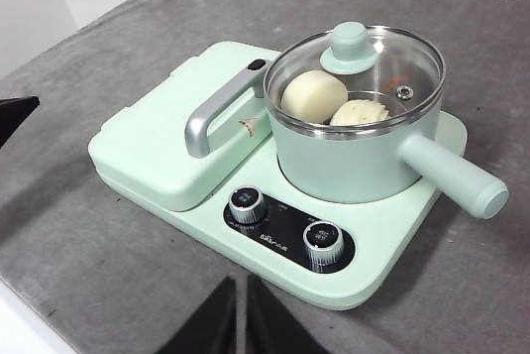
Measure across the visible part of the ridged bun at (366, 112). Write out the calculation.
True span ≈ 4.6 cm
Opposite edges: (336, 112), (388, 112)
Apparent span = 388 - 336 = 52 px
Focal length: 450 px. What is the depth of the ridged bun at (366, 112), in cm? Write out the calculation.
Distance = focal length · true span / apparent span = 450 · 4.6 / 52 = 39.8 cm
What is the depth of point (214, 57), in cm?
57.9
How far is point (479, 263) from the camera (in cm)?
40.5
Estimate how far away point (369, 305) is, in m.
0.397
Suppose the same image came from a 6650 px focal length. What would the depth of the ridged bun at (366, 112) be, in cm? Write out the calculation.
Distance = focal length · true span / apparent span = 6650 · 4.6 / 52 = 588.3 cm
